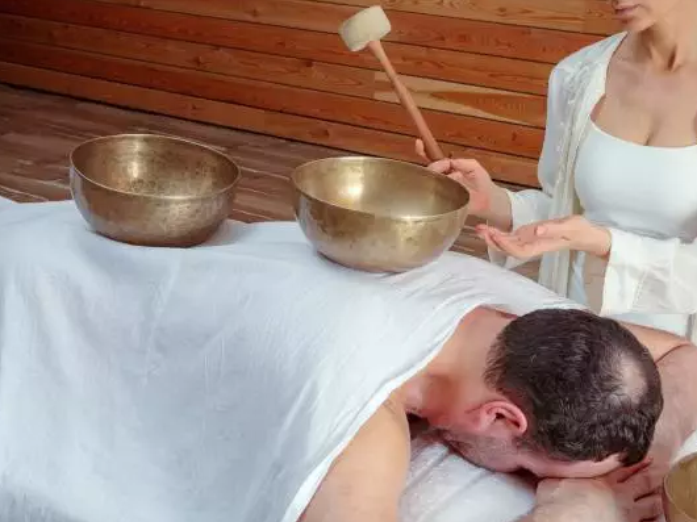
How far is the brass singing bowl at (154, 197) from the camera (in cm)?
177.1
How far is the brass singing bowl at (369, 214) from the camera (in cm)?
155.7
